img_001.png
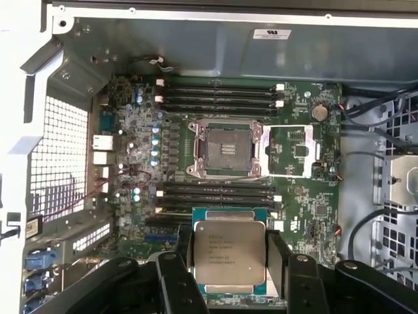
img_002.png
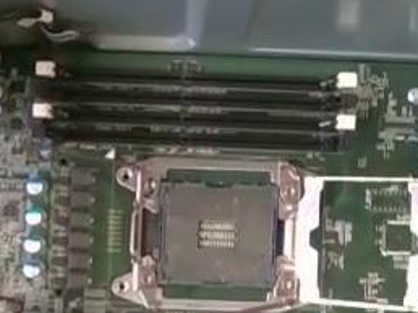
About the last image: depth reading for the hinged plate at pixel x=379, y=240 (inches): 13
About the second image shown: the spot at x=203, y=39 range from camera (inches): 12
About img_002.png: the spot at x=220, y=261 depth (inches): 13
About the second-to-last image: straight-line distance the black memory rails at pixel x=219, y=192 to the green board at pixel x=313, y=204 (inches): 5
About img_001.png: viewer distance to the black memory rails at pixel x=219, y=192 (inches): 13
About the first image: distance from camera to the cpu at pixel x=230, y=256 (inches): 6
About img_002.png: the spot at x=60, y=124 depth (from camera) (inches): 13
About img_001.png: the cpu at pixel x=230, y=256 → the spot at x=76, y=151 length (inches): 8
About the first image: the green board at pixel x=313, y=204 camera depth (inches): 13
